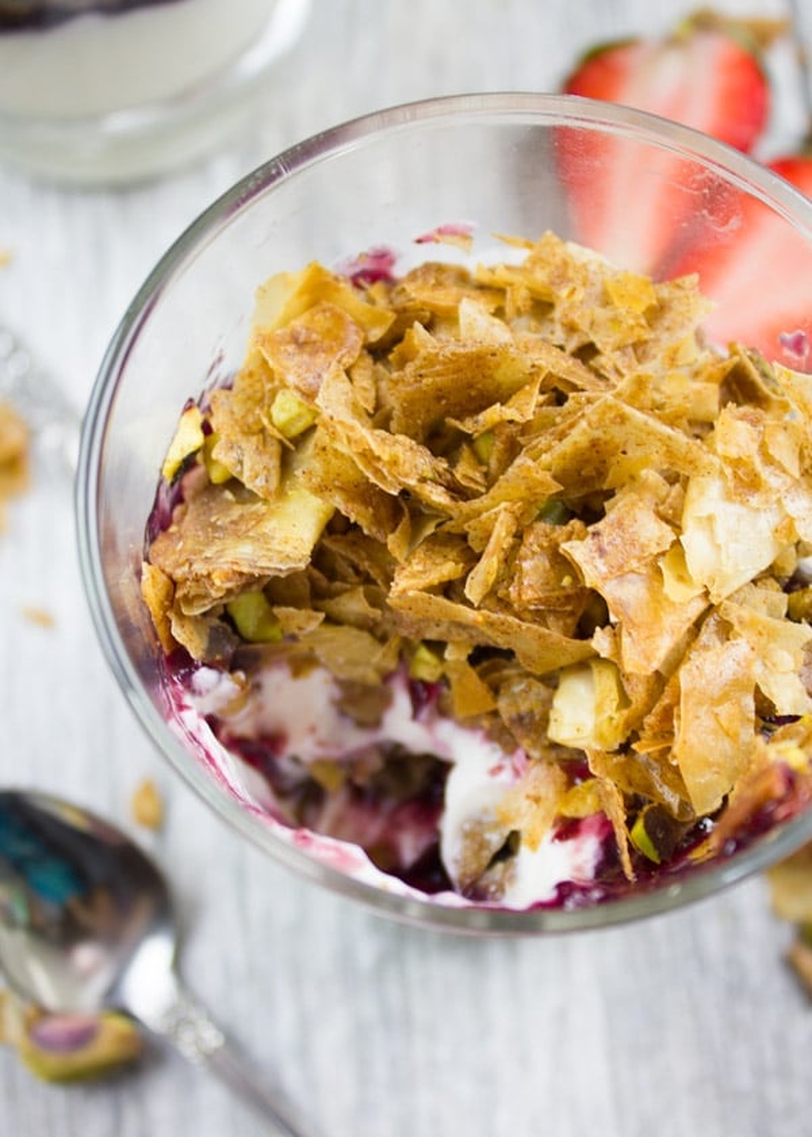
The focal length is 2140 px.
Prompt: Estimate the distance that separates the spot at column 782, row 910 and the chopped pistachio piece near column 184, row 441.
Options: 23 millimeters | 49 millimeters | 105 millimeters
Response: 105 millimeters

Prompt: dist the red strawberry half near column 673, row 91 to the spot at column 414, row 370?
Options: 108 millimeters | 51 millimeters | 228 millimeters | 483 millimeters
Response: 108 millimeters

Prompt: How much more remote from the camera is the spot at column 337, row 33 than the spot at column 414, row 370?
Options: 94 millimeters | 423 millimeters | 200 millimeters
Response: 94 millimeters

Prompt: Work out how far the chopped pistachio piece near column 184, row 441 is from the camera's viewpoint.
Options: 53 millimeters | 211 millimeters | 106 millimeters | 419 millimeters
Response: 211 millimeters

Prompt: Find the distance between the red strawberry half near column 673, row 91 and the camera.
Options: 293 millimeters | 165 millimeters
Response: 293 millimeters

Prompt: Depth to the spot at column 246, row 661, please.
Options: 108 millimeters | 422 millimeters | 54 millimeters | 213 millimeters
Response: 213 millimeters

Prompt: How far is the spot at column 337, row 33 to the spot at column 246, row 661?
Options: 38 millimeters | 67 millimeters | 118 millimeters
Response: 118 millimeters

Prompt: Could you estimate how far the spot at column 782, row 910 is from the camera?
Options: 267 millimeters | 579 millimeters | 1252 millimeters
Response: 267 millimeters

